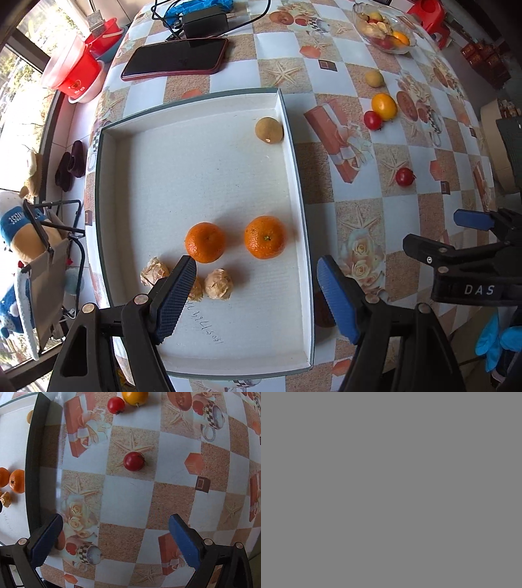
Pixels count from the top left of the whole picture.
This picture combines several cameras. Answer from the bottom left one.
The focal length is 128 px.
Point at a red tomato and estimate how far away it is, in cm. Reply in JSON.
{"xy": [134, 461], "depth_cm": 13.4}
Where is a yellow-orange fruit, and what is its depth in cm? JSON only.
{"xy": [135, 392], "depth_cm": 12.1}
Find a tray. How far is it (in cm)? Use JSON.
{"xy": [35, 452], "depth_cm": 15.2}
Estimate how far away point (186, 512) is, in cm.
14.9
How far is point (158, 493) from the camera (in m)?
0.152
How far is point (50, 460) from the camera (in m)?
0.165
